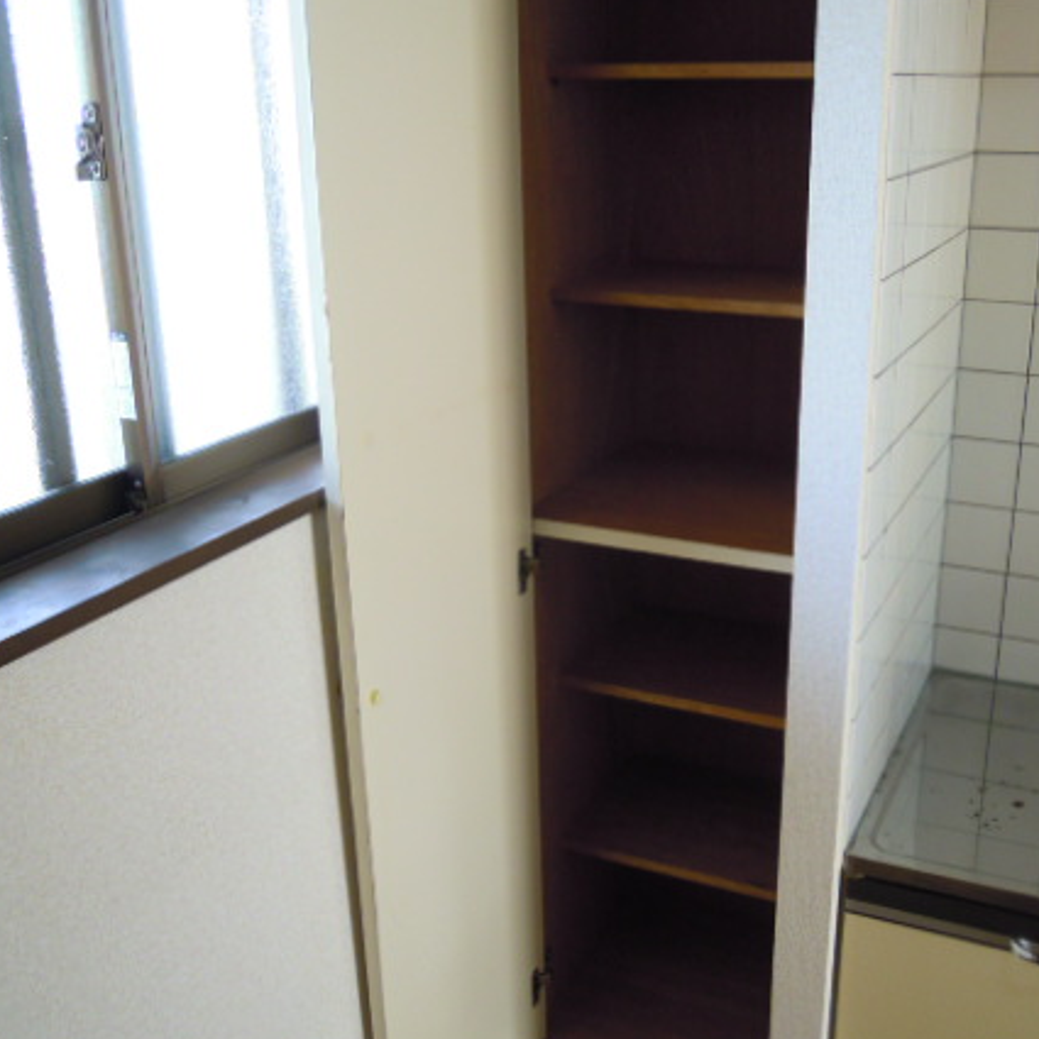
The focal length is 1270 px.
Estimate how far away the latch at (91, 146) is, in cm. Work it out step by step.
Edges: (91, 102), (91, 182)
True size ≈ 6.8 cm
Apparent size = 182 - 102 = 80 px
Distance = focal length × true size / apparent size = 1270 × 6.8 / 80 = 108.0 cm
